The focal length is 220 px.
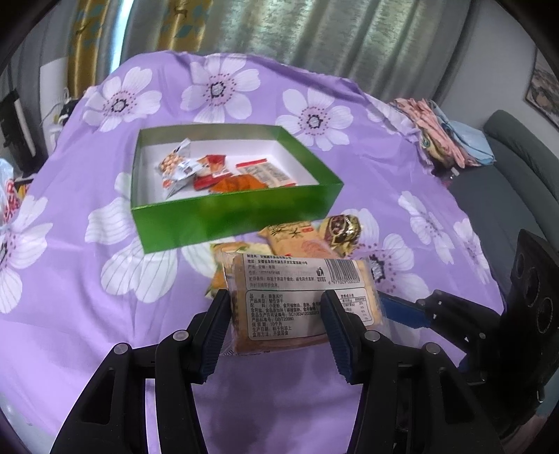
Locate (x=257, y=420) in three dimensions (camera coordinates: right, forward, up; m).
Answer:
(-0.017, 0.132, -0.152)

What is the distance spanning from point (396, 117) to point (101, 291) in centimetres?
86.0

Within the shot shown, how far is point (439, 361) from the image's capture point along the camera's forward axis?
52 mm

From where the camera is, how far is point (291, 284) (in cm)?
12.3

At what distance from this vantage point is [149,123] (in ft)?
1.329

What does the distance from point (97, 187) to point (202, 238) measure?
20.7 cm

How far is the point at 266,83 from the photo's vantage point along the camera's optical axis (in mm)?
495

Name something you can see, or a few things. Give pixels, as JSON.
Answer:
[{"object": "purple flowered bench", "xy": [87, 279]}, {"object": "yellow packet", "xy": [223, 251]}]

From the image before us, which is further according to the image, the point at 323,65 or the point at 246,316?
the point at 323,65

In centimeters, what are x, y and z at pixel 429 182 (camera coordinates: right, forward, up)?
(60.6, 68.0, 22.4)

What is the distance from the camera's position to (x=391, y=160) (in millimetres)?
599

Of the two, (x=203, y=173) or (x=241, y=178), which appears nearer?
(x=241, y=178)

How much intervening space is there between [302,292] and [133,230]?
0.733 ft

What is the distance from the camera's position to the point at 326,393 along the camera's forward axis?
0.161m

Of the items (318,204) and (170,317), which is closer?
(170,317)

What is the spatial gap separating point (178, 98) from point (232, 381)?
64.0 centimetres

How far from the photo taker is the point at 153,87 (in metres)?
0.413

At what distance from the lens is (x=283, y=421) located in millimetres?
135
